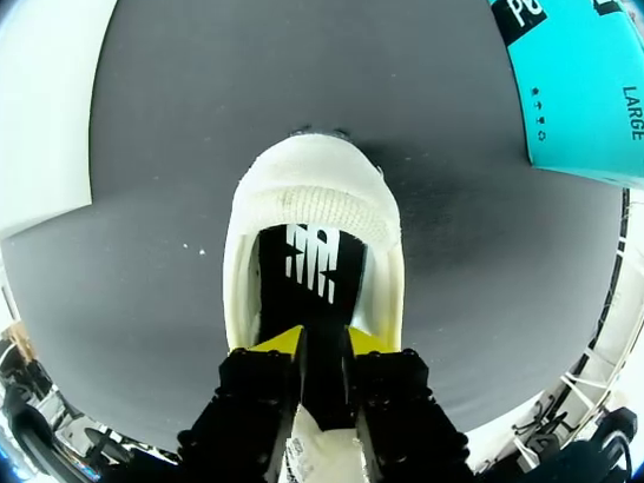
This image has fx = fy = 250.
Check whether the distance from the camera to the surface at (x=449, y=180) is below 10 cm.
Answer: nope
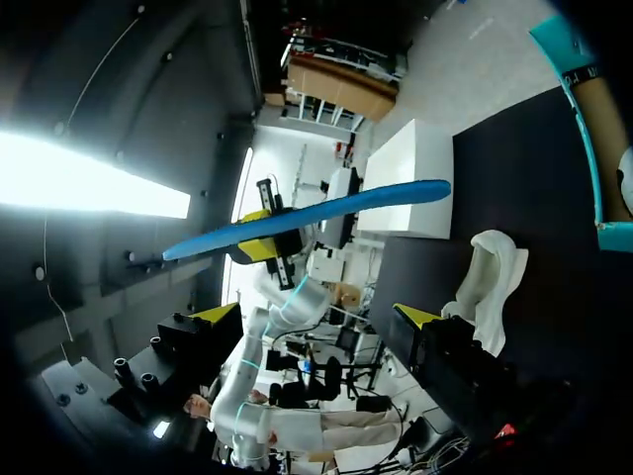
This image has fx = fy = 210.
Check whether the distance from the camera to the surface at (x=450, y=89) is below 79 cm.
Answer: nope
